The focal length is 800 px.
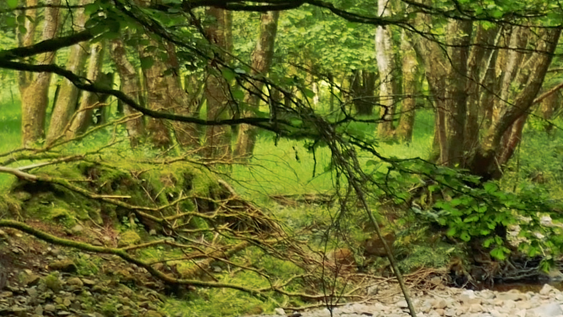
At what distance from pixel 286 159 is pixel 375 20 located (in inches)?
345

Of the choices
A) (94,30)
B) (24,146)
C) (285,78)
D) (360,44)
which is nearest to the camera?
(94,30)

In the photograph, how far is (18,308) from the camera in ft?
30.3

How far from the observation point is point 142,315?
33.4 ft

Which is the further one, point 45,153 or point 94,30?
point 45,153

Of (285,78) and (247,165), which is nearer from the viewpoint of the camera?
(285,78)

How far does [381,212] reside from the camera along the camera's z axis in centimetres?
1157

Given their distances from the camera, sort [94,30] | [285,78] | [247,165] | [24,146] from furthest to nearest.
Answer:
[24,146] → [247,165] → [285,78] → [94,30]

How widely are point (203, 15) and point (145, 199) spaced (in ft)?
22.9

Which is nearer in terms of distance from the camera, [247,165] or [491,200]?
[491,200]

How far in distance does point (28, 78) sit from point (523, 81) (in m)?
11.8

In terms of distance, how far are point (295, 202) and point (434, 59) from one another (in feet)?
12.4

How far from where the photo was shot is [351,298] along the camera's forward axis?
40.4ft

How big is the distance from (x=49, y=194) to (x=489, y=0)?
778 cm

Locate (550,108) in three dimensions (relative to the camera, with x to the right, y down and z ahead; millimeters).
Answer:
(7639, -1431, 21886)

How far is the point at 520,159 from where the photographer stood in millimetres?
17627

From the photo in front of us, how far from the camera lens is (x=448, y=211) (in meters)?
5.54

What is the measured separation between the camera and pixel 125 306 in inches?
402

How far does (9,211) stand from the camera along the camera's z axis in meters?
10.7

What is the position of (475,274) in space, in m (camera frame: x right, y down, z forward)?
(3.49, 2.10, 14.01)

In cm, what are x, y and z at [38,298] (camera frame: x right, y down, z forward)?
(-277, 162, 961)

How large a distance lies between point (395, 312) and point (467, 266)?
2830 mm

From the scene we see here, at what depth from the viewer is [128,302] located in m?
10.4
